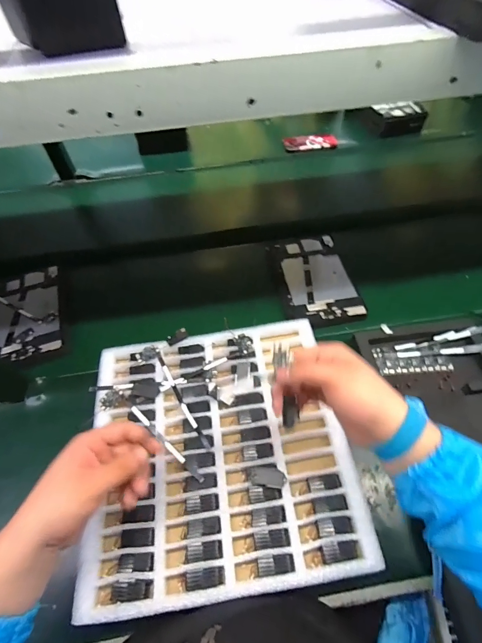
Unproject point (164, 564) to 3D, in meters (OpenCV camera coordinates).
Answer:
(-0.088, 0.278, 0.389)

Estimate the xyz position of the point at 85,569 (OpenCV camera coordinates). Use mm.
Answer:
(-179, 285, 391)

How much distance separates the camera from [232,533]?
0.405 metres

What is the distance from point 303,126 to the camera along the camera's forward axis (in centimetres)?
162.0

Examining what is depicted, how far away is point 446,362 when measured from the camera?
594 mm

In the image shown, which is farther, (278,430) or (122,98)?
(278,430)

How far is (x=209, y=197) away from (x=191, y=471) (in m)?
1.216

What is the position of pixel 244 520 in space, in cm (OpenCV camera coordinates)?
(0.4, 24.8, 42.4)

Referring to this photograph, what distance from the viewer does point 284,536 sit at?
15.62 inches

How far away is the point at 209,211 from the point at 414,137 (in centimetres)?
79.3

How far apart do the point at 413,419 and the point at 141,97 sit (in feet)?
1.202

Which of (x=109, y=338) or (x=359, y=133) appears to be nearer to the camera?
(x=109, y=338)

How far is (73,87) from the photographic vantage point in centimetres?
27.6

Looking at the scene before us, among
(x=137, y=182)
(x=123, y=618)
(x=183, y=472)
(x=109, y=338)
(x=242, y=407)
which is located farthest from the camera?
(x=137, y=182)

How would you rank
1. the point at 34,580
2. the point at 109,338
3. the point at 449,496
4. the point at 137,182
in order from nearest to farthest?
the point at 449,496
the point at 34,580
the point at 109,338
the point at 137,182

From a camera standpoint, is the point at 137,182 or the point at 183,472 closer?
the point at 183,472

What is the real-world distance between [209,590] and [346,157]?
137.2cm

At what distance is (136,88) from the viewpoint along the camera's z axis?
11.14 inches

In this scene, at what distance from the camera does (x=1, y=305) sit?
71.8 centimetres

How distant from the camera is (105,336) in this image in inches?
26.88

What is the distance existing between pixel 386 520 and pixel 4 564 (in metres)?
0.462

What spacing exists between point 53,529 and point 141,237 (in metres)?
1.100

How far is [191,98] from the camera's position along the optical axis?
301 mm
